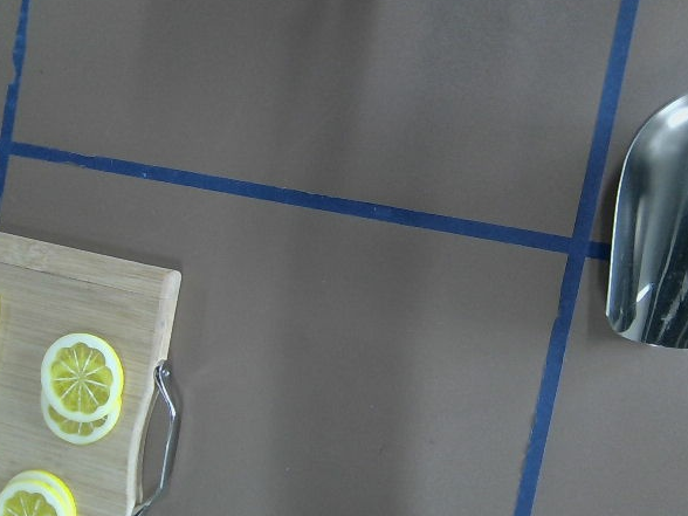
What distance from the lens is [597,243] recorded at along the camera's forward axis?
0.33 metres

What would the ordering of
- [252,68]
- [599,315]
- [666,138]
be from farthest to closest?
[252,68]
[599,315]
[666,138]

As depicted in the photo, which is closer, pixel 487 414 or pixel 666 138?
pixel 666 138

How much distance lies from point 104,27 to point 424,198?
25.3 cm

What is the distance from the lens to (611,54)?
1.062 ft

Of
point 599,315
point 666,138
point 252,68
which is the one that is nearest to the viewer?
point 666,138

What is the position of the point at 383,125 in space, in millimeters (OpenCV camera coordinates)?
(25, -85, 347)

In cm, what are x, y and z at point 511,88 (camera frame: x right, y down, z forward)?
(10.3, -10.4, 33.4)

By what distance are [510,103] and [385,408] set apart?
0.21 m

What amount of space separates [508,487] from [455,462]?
0.04 meters

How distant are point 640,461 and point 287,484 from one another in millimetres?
222

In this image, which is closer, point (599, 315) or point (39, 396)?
point (599, 315)

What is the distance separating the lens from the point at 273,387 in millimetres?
362

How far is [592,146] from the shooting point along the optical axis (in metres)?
0.33

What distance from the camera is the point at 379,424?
1.151 ft

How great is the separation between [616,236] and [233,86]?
10.11 inches

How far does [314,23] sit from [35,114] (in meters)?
0.21

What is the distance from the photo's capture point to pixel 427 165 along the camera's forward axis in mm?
343

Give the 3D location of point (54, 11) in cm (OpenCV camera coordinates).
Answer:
(-20.6, -17.6, 38.4)

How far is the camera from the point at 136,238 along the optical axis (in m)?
0.38

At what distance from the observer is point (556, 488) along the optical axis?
33.3cm

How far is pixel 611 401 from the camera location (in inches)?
12.89

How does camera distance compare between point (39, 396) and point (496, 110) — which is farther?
point (39, 396)
